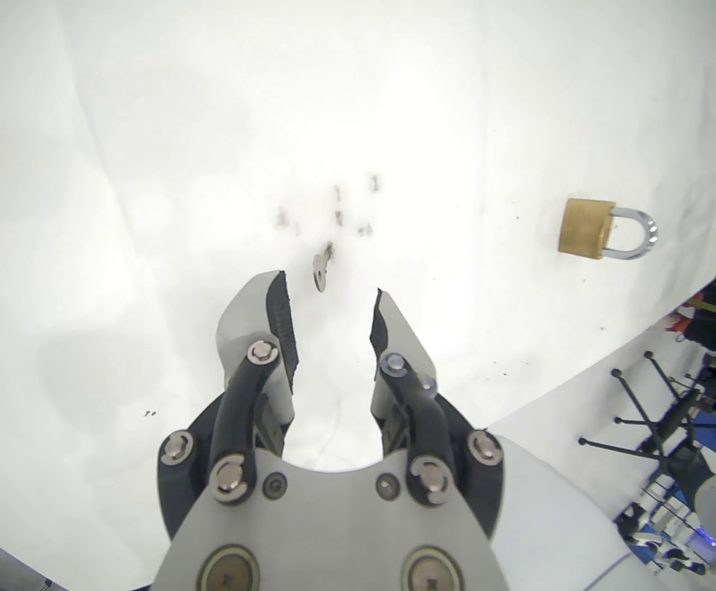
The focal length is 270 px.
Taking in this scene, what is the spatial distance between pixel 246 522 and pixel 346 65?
0.179 m

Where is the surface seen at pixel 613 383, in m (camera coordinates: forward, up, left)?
(1.873, -0.639, -2.080)

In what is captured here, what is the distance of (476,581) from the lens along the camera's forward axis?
0.043 metres

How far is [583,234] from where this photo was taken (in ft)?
0.669

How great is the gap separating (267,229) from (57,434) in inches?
6.81

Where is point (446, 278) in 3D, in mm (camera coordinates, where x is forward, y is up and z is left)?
(196, 14, -80)

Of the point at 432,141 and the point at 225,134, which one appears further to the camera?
the point at 432,141

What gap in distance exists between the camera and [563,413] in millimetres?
1760

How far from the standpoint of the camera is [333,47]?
0.403 ft

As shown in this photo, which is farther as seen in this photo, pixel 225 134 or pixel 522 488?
pixel 522 488

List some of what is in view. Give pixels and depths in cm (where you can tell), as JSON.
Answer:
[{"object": "desk", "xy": [168, 140], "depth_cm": 11.5}, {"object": "key", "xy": [319, 273]}, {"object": "lock", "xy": [587, 229], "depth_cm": 20.0}]

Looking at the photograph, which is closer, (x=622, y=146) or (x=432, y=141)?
(x=432, y=141)

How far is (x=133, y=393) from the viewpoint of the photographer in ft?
0.489

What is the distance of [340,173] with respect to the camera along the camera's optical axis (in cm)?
14.5

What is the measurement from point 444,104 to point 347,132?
0.208 feet

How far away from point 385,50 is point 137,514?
337 millimetres

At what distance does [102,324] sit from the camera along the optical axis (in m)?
0.132

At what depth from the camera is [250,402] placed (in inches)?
2.95
